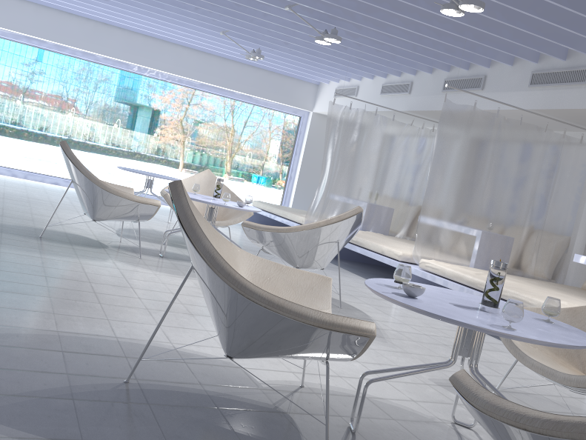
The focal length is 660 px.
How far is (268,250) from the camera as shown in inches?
194

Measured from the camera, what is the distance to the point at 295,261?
481cm

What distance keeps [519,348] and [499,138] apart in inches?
143

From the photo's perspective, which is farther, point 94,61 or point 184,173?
point 184,173

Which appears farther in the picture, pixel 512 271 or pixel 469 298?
pixel 512 271

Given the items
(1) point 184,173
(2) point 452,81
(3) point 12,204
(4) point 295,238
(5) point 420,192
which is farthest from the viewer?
(1) point 184,173

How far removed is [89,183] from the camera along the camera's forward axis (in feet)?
15.7

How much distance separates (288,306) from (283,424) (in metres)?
0.57

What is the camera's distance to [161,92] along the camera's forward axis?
458 inches

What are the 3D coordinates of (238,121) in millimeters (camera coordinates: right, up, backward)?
(-1016, 1856, -12280)

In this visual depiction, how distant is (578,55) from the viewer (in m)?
5.98

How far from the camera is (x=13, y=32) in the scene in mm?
9079

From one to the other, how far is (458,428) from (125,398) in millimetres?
1362

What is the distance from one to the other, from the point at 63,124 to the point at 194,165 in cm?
239

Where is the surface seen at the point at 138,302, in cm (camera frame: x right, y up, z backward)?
(-85, -45, -361)

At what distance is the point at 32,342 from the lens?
2.57m

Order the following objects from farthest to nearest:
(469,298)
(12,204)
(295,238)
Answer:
(12,204)
(295,238)
(469,298)

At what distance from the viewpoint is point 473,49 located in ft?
21.4

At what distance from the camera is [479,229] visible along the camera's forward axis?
635 cm

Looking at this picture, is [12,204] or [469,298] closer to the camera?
[469,298]

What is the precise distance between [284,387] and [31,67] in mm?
9628

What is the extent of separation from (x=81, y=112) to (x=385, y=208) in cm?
576

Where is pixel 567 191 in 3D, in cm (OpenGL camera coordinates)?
(277, 29, -669)
